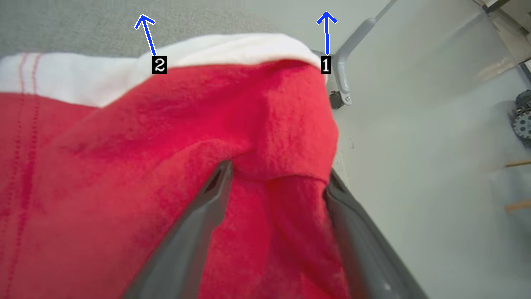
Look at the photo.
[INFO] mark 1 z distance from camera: 60.2 cm
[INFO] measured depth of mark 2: 17.9 cm
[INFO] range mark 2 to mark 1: 59.0 cm
